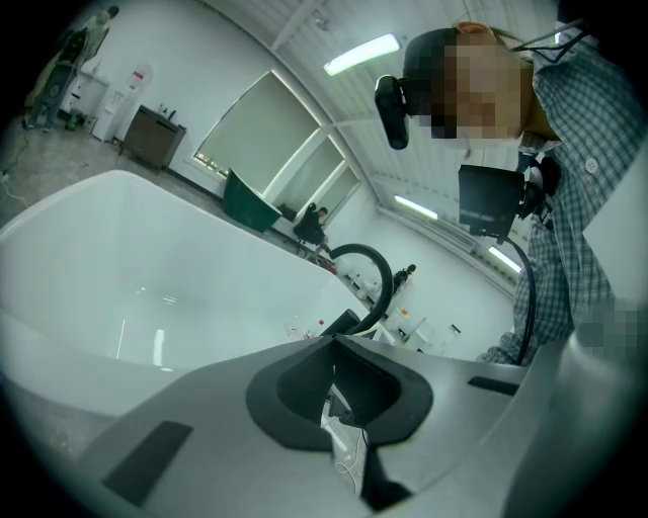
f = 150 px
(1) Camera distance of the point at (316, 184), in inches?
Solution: About 144.2 inches from the camera.
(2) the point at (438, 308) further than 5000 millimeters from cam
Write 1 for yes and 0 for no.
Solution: 0
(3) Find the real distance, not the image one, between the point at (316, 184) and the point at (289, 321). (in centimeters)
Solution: roughly 344.8 centimeters
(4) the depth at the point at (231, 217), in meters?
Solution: Around 2.419 meters.
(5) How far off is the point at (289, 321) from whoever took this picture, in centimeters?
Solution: The camera is 117.6 centimeters from the point at (289, 321).
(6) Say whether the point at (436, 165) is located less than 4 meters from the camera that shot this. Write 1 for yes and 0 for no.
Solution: 1
